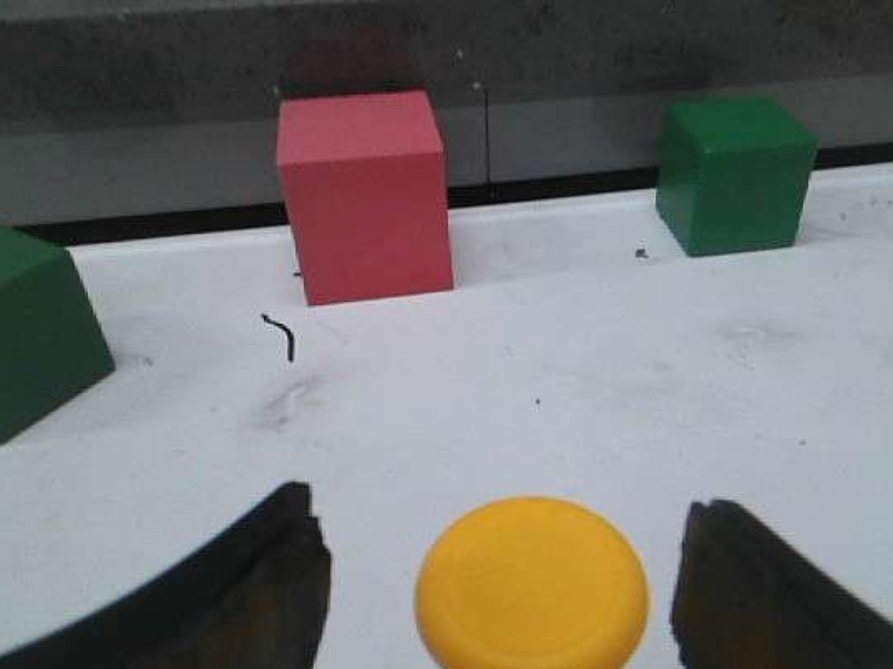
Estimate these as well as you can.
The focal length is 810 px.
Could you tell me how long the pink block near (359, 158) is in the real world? 83 mm
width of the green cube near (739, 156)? 64 mm
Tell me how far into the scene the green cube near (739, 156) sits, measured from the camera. 325 mm
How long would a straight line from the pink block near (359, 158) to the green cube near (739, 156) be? 149 mm
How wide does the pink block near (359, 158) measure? 58 mm
